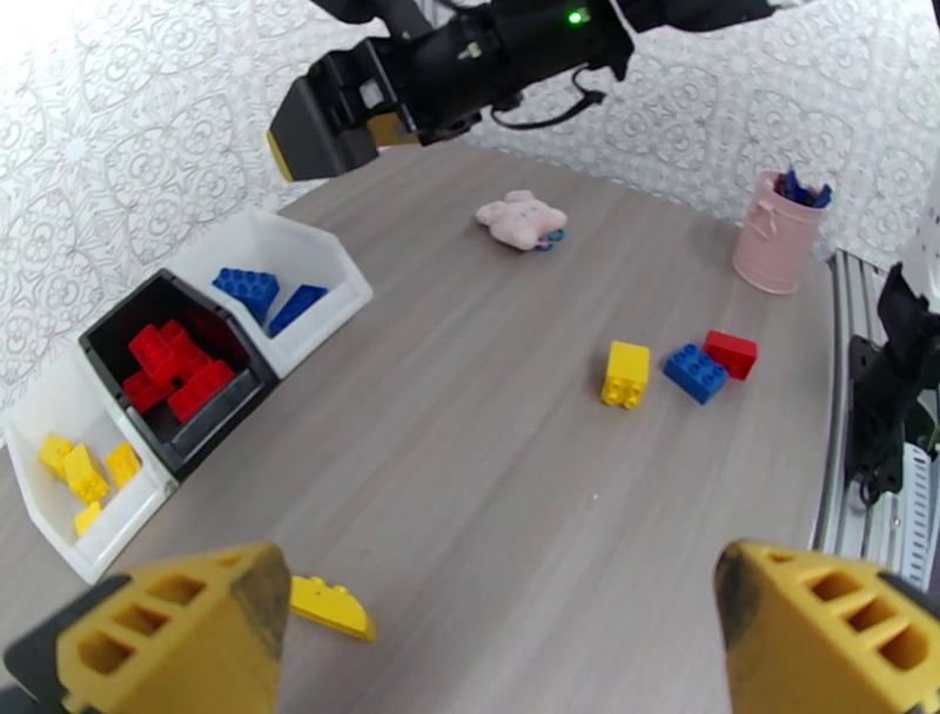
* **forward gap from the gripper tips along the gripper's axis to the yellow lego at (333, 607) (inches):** 3.3
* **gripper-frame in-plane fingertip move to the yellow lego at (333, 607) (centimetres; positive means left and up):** (9.3, -16.0)
